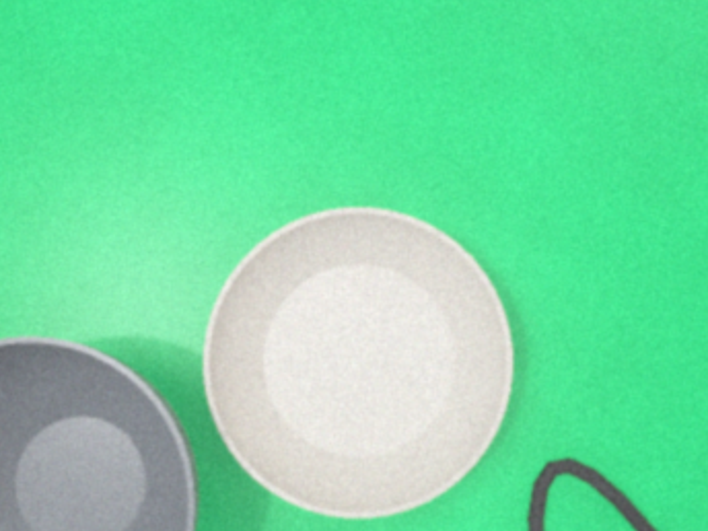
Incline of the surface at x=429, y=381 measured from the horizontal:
0 deg
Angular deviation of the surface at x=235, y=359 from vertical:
41 deg
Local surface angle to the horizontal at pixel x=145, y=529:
43 deg
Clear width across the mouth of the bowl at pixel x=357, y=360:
10 centimeters
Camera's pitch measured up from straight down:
6 deg
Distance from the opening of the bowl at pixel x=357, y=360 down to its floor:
2 centimeters
